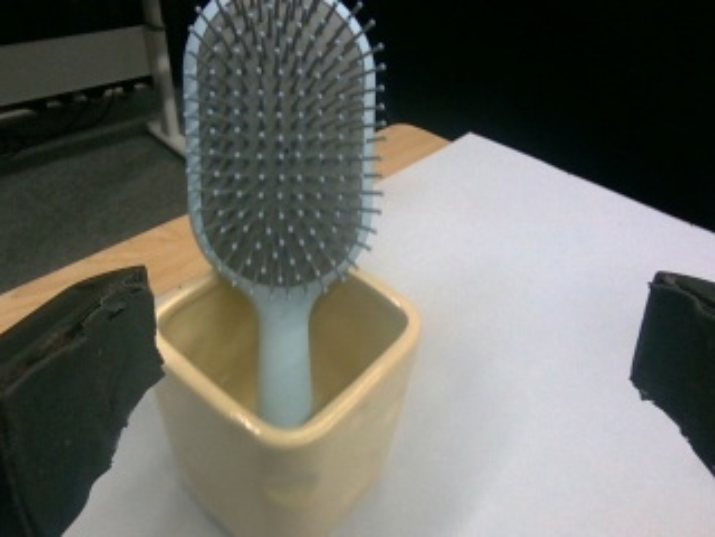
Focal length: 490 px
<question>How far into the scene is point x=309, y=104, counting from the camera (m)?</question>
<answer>0.163</answer>
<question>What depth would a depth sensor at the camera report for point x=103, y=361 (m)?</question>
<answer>0.071</answer>
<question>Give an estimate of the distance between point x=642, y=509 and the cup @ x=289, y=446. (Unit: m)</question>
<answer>0.215</answer>
